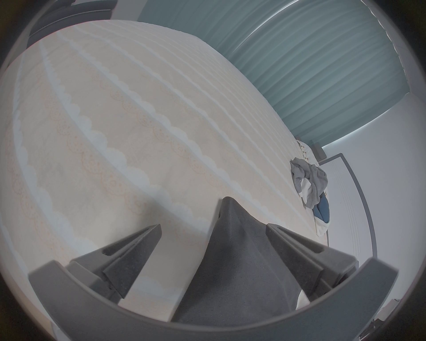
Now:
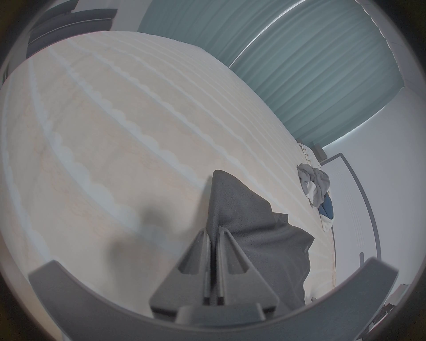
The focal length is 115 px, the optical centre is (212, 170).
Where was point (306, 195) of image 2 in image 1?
[299, 194]
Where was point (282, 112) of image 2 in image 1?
[281, 106]
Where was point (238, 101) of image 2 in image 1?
[220, 81]
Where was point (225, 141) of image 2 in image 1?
[174, 111]
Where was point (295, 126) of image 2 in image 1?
[294, 123]
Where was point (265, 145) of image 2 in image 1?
[245, 127]
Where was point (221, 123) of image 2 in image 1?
[180, 94]
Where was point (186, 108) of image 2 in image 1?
[135, 77]
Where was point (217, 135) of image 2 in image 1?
[165, 104]
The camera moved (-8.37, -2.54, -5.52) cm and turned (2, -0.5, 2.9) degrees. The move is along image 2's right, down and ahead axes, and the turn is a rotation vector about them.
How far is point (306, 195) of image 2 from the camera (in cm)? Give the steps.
In image 1: (299, 194)
Lens distortion: too large to triangulate
Estimated depth ≈ 43.3 cm
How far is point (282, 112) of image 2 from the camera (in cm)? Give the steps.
In image 1: (281, 106)
Lens distortion: too large to triangulate
Estimated depth ≈ 123.7 cm
